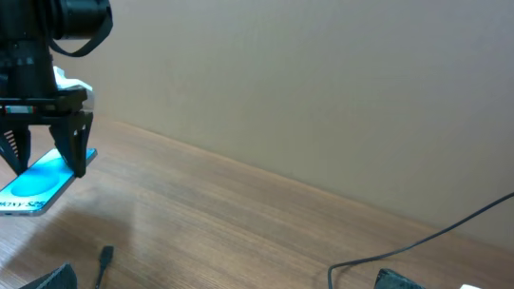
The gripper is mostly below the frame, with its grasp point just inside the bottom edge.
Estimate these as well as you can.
What is the current distance between the fingertips and the phone (metres)? Tell me briefly.
Answer:
Something like 0.315 metres.
